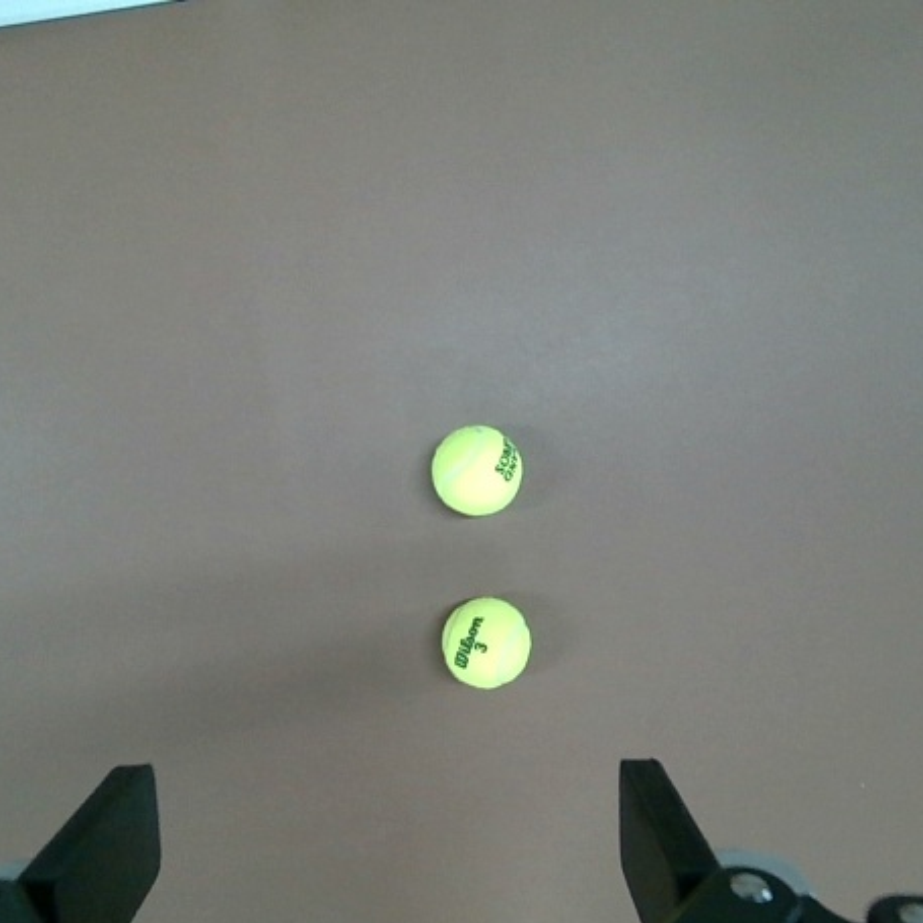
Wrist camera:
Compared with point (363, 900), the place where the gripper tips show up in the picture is higher.
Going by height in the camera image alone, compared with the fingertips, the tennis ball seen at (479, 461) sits higher.
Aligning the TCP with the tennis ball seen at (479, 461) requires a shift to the right.
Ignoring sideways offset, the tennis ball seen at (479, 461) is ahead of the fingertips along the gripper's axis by 41cm.
